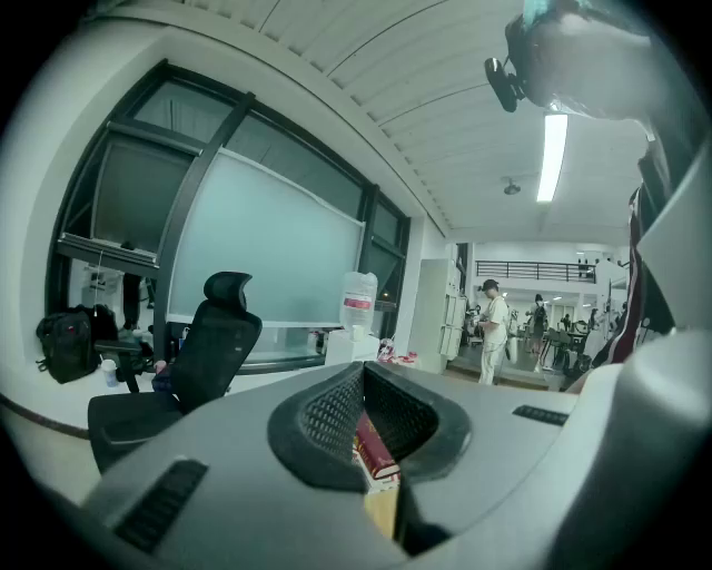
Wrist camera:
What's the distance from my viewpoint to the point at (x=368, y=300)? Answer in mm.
Estimated at 1205 millimetres.
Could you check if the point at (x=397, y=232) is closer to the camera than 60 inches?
No
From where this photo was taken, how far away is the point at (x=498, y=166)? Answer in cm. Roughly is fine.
The camera is 140 centimetres from the point at (x=498, y=166).
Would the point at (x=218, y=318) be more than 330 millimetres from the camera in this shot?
Yes
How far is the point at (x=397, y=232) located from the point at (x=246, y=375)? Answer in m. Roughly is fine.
Around 2.73 metres, point to point.
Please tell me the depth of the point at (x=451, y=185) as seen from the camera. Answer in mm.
Somewhere near 2018 millimetres.
